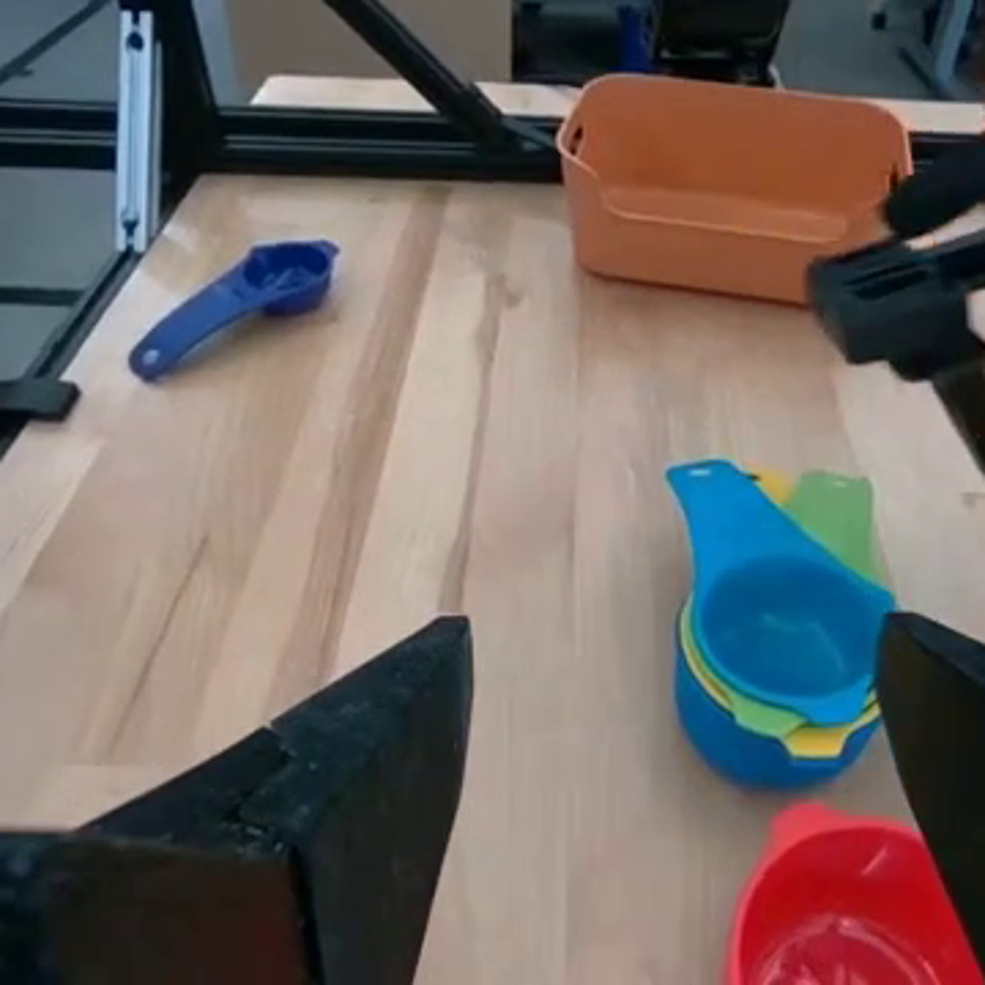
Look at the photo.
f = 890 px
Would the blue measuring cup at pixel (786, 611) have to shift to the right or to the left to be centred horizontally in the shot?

Left.

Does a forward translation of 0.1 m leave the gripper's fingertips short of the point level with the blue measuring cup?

Yes.

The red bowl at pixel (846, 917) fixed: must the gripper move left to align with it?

No.

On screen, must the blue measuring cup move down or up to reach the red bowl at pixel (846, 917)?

Down.

